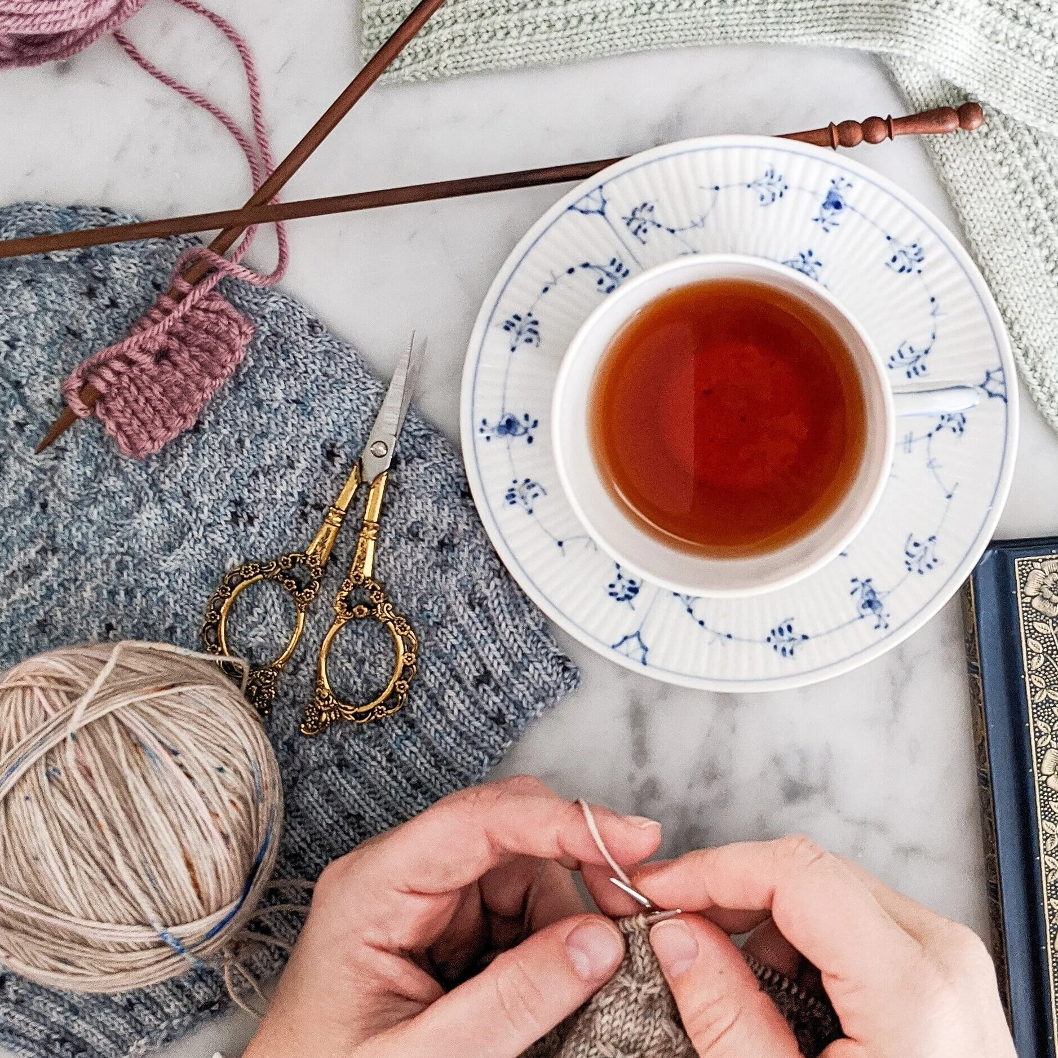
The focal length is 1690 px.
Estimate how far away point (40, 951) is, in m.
0.45
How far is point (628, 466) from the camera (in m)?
0.47
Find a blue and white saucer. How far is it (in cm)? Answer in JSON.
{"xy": [889, 306], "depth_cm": 46.3}
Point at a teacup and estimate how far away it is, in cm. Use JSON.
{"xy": [673, 554], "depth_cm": 46.0}
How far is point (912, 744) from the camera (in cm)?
49.5
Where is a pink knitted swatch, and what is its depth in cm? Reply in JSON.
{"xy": [164, 366], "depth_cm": 46.6}
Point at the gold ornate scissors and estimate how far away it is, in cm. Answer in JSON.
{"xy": [352, 589], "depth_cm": 47.9}
